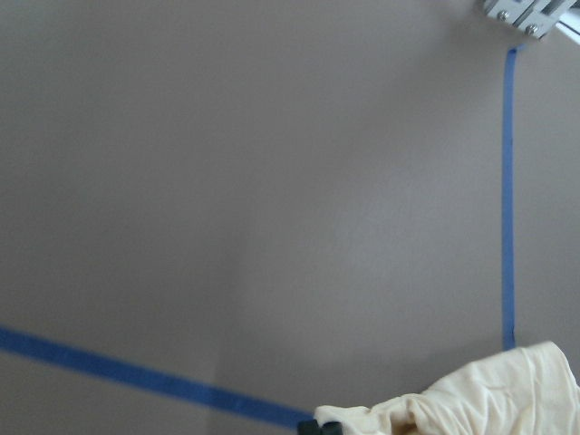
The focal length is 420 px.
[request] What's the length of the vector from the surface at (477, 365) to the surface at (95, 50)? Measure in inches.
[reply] Around 12.5in
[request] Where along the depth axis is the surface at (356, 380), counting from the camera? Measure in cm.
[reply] Around 24.1cm
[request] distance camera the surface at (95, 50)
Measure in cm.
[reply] Around 28.2cm
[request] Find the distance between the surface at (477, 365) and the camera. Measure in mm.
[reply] Around 252mm
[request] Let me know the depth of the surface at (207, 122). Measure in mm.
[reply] Around 284mm
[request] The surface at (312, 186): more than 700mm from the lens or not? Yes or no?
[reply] No
